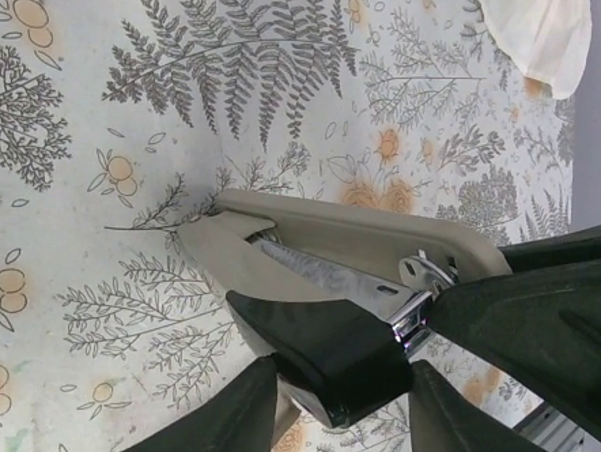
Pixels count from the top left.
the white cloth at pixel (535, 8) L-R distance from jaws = 0.160 m right
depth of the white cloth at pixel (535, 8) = 0.446 m
